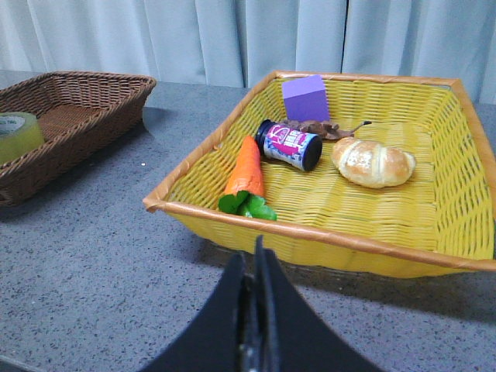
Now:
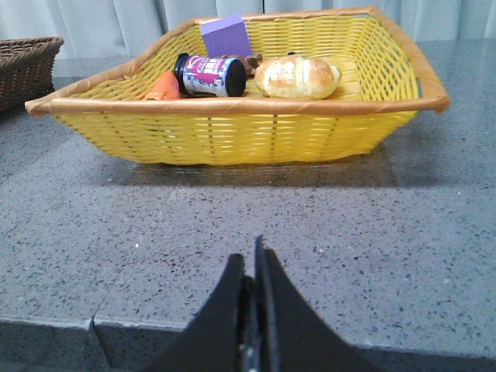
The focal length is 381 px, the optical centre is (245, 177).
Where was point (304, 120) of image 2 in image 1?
[383, 257]
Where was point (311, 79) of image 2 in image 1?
[387, 170]
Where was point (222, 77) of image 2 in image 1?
[301, 153]
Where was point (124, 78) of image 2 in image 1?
[214, 149]
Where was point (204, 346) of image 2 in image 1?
on the gripper
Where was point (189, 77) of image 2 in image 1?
[269, 145]
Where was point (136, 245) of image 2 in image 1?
hidden
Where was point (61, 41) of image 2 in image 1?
[154, 83]
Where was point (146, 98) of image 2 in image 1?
[236, 182]
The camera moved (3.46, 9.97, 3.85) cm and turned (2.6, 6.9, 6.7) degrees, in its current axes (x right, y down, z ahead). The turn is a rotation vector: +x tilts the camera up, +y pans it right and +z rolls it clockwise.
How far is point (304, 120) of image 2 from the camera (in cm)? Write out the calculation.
In image 1: (383, 257)
Lens distortion: small
Corrected for the turn = (383, 257) rotated by (-2.6, -6.9, -6.7) degrees = (343, 258)
Shift in y = 258 - 120 = 138 px
Pixels from centre = 258 - 177 = 81 px
Depth = (focal length * move down - pixels from centre * move ahead) / shift = (381 * 9.97 - 81 * 3.85) / 138 = (3798.57 - 311.85) / 138 = 3486.72 / 138 = 25.3 cm
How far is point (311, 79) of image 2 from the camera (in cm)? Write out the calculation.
In image 1: (387, 170)
Lens distortion: small
Corrected for the turn = (387, 170) rotated by (-2.6, -6.9, -6.7) degrees = (336, 174)
Shift in y = 174 - 79 = 95 px
Pixels from centre = 174 - 177 = -3 px
Depth = (focal length * move down - pixels from centre * move ahead) / shift = (381 * 9.97 - (-3) * 3.85) / 95 = (3798.57 - (-11.55)) / 95 = 3810.12 / 95 = 40.1 cm
